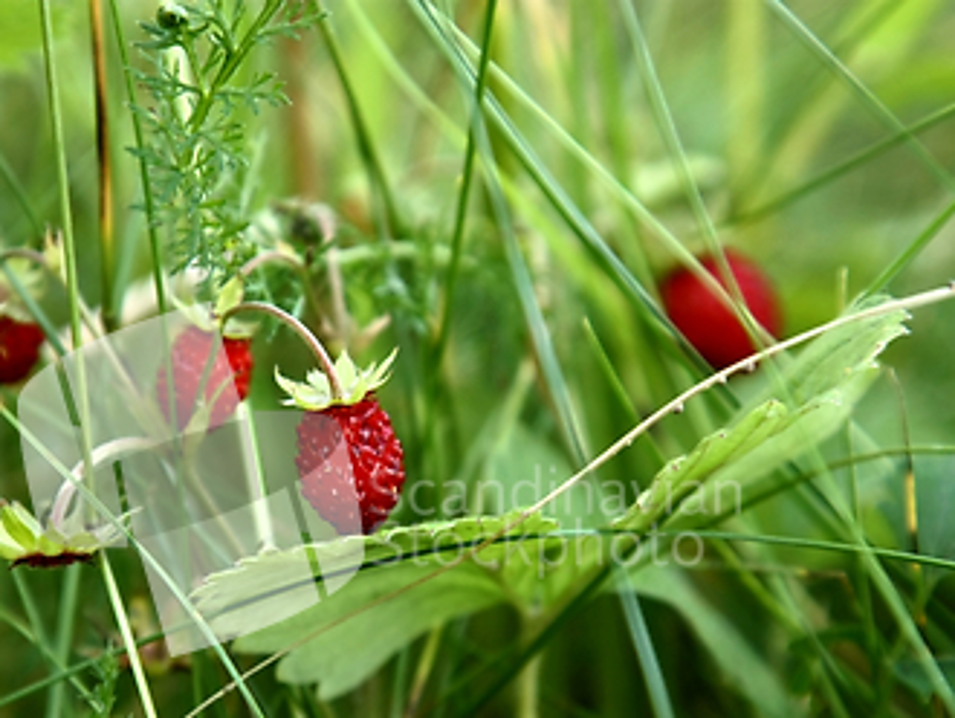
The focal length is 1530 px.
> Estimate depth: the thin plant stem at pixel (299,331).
~141 mm
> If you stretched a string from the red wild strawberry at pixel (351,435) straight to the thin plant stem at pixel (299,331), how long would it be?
~11 mm
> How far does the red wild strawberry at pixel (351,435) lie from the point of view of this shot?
~142 mm
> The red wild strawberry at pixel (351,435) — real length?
~17 mm
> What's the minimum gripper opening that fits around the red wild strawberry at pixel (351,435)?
~10 mm
